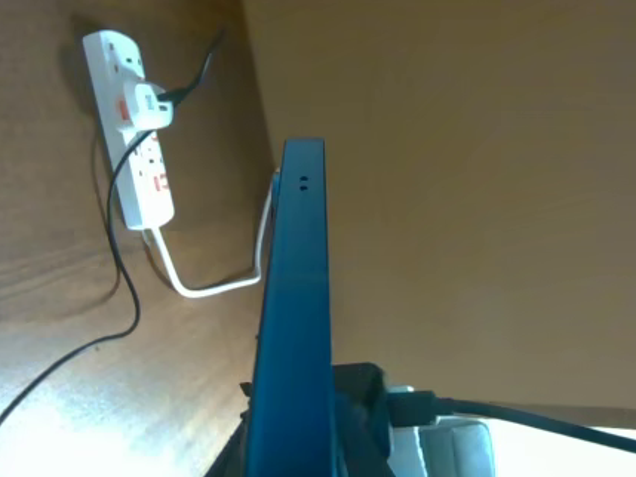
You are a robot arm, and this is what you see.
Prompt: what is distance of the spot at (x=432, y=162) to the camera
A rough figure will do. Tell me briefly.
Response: The distance from the camera to the spot at (x=432, y=162) is 79 centimeters.

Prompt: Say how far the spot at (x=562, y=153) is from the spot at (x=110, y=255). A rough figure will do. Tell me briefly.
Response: The distance of the spot at (x=562, y=153) from the spot at (x=110, y=255) is about 63 centimeters.

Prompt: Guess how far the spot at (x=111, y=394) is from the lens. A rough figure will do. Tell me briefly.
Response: From the viewpoint of this photo, the spot at (x=111, y=394) is 47 centimeters away.

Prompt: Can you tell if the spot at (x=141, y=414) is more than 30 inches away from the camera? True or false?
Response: False

